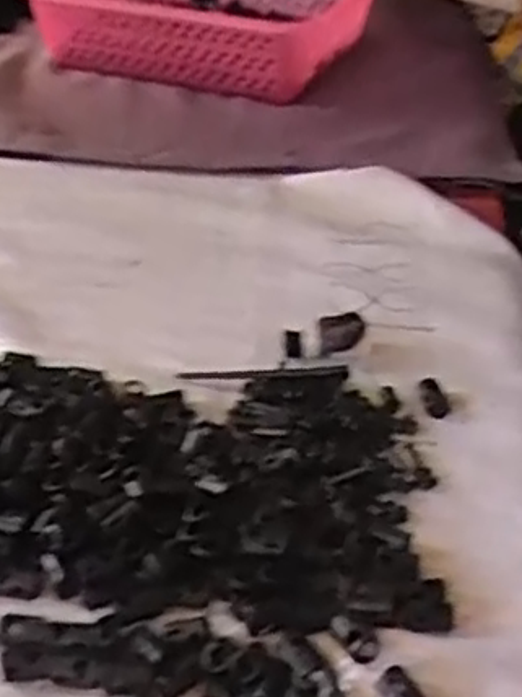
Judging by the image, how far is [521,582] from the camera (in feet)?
1.303

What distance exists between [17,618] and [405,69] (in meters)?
0.498

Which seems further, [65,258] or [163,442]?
[65,258]

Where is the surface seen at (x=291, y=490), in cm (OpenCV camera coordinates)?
(1.3, 6.2, 42.7)

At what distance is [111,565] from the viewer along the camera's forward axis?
0.386 meters

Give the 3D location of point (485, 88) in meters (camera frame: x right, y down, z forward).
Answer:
(0.164, -0.190, 0.725)

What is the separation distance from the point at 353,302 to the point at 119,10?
348 mm

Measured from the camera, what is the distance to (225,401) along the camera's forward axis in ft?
1.593

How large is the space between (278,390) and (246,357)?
0.155 feet

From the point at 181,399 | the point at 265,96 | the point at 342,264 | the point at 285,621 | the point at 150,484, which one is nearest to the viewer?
the point at 285,621

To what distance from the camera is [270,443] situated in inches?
17.48

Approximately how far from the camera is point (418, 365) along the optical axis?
0.508 metres

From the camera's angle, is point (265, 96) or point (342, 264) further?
point (265, 96)

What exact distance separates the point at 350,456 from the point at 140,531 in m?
0.107

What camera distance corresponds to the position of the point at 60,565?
0.389 m

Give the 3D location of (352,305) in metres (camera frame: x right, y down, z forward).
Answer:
(0.051, -0.024, 0.548)

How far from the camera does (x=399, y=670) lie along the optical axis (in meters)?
0.354

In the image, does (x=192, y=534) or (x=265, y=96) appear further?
(x=265, y=96)

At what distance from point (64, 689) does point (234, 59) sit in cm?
50.7

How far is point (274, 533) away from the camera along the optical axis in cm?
39.5

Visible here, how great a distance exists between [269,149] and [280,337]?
201mm

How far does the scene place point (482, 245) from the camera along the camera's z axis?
0.580 meters

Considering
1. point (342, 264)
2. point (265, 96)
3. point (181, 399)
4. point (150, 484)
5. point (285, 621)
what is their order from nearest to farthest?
1. point (285, 621)
2. point (150, 484)
3. point (181, 399)
4. point (342, 264)
5. point (265, 96)
